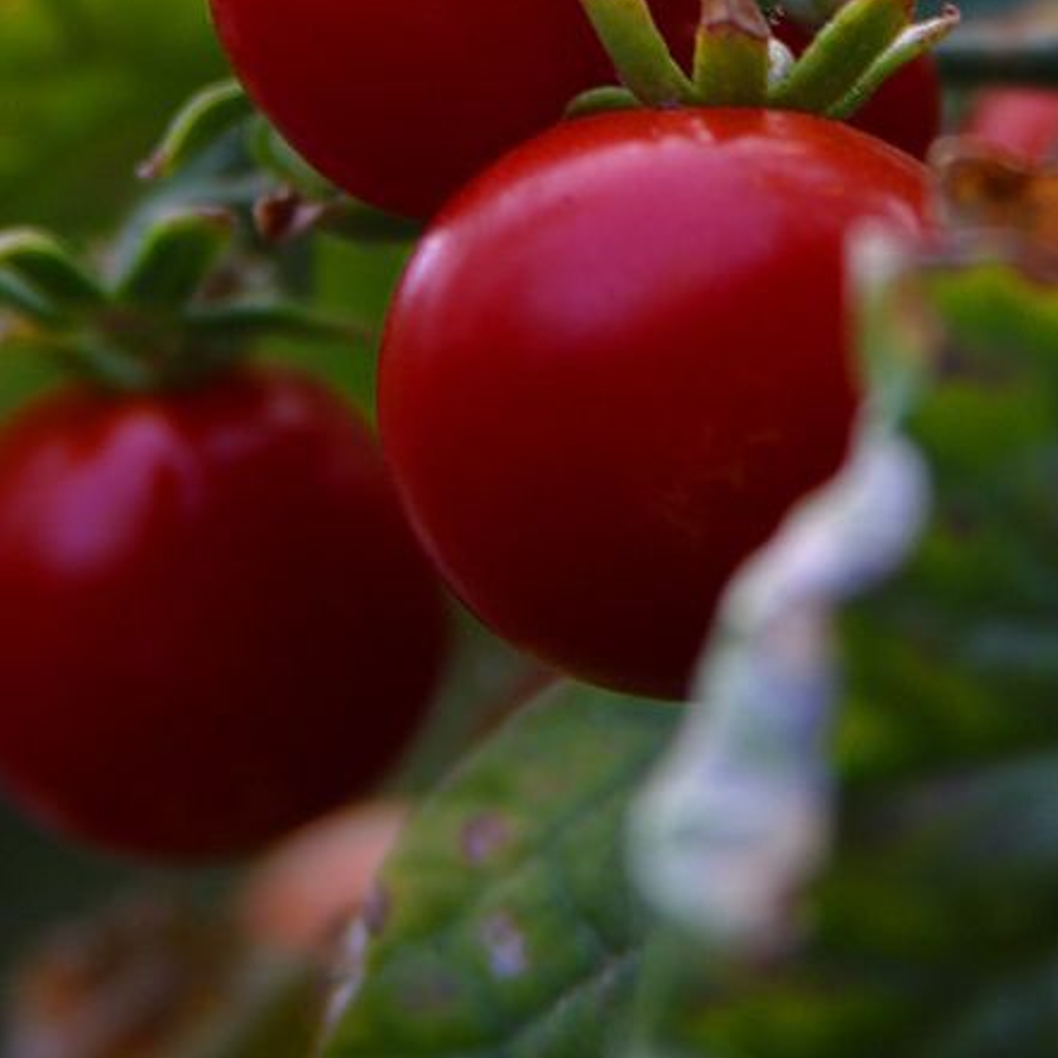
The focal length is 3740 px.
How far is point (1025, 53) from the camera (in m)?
0.240
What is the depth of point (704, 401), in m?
0.172
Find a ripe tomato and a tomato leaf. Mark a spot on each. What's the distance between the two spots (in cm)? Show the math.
Ripe tomato: pixel (629, 373), depth ~ 17.3 cm
Tomato leaf: pixel (502, 927), depth ~ 20.8 cm
Gap in the image plane ~ 3.3 cm
Depth gap = 20.8 - 17.3 = 3.5 cm
Straight-line distance = sqrt(gap in the image plane**2 + depth gap**2) = sqrt(3.3**2 + 3.5**2) = 4.8 cm
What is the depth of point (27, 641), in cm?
23.9
